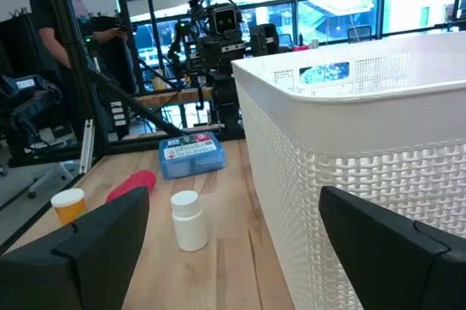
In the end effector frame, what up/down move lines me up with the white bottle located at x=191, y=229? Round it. 0.16 metres down.
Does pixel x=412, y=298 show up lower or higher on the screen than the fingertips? Lower.
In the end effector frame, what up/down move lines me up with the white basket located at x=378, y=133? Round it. 0.02 metres up.
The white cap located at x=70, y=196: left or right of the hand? Left.
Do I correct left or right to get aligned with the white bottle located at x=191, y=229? Left.
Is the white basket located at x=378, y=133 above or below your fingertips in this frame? Above.
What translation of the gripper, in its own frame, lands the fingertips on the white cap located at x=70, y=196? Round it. 0.23 metres to the left, 0.15 metres down and 0.27 metres forward.
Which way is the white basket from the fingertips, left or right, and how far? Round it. 0.06 metres to the right.
